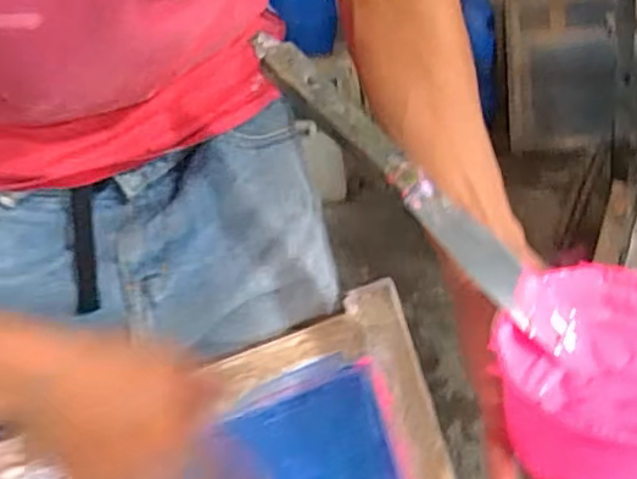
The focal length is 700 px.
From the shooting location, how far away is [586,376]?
354 mm

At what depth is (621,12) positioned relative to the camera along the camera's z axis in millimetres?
1360

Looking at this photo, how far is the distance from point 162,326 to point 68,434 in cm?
11.2

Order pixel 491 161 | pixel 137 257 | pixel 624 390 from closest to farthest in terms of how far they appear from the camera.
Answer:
pixel 624 390 → pixel 491 161 → pixel 137 257

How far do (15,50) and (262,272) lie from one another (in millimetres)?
263

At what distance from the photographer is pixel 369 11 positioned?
45.4 cm

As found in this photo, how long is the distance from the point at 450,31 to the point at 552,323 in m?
0.202

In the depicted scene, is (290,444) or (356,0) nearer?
(356,0)

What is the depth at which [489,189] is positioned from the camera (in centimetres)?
43.9

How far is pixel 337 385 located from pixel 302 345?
0.134 feet

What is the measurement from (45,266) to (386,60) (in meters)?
0.268

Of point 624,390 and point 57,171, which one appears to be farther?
point 57,171

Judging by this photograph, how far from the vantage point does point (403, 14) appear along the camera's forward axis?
1.458ft

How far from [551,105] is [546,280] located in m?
1.780

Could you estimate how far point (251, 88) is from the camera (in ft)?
1.708

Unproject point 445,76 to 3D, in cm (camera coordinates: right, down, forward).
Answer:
(8.4, -10.8, 44.7)

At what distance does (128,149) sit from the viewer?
48.6 centimetres

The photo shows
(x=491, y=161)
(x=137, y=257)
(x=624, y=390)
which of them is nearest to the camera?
(x=624, y=390)

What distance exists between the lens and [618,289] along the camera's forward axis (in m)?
0.374

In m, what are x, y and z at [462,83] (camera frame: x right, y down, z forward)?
(0.096, -0.103, 0.448)

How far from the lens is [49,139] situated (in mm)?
471

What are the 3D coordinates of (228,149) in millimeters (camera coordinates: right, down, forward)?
(-63, -66, 513)
